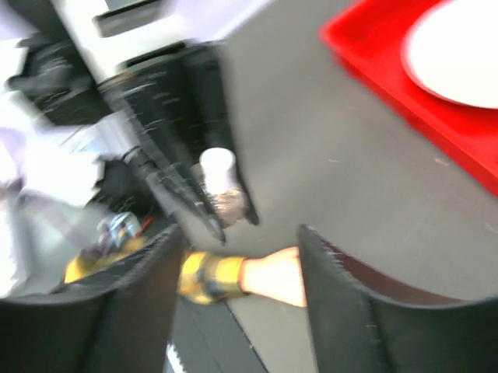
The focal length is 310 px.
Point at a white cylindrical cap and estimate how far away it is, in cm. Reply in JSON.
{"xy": [216, 161], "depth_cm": 17.9}
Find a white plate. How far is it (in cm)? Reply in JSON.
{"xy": [450, 46], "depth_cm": 49.0}
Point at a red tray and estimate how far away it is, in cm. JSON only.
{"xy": [366, 36], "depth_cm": 57.1}
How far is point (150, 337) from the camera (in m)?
0.093
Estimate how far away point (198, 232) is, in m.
0.556
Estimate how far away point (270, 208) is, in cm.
52.8
